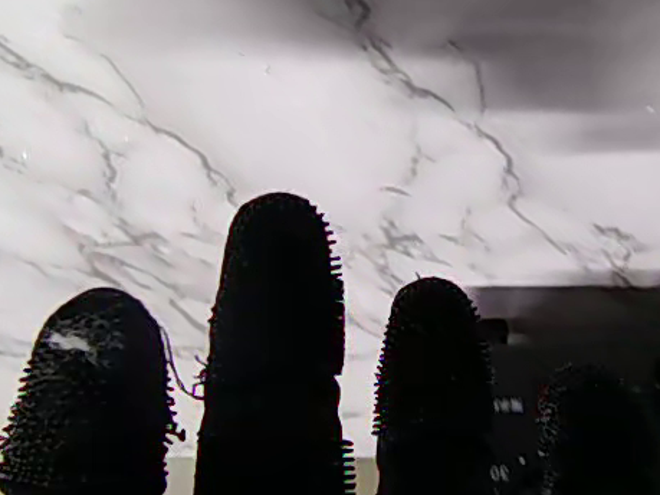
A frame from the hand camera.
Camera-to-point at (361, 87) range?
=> around 17.7 cm
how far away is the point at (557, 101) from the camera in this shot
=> around 17.6 cm
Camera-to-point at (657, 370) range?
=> around 24.7 cm
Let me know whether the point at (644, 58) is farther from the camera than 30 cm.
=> no
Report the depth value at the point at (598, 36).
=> around 15.6 cm
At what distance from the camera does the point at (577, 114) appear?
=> around 18.0 cm
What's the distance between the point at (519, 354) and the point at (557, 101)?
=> around 10.4 cm
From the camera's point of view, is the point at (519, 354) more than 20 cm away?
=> yes
